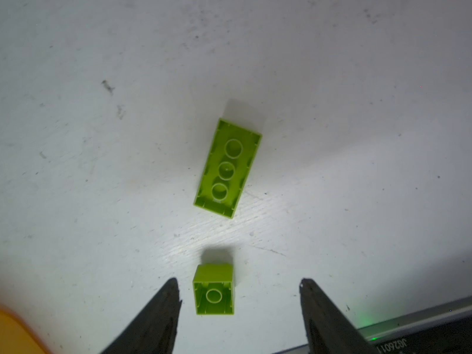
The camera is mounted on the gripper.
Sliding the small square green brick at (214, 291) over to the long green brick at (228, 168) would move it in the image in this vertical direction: up.
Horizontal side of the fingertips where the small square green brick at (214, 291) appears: left
